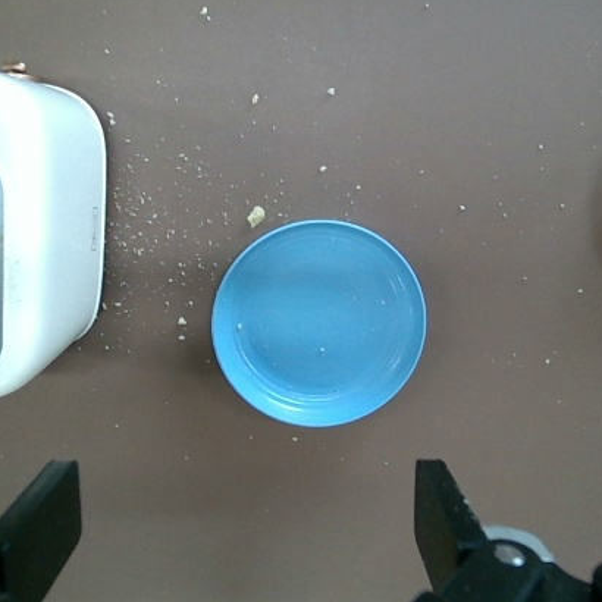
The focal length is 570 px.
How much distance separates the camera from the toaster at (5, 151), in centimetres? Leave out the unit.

35.1

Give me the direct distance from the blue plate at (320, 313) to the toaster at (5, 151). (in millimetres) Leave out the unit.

305

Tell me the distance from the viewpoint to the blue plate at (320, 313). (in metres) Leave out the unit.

0.540

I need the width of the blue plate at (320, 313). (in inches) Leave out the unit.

7.7

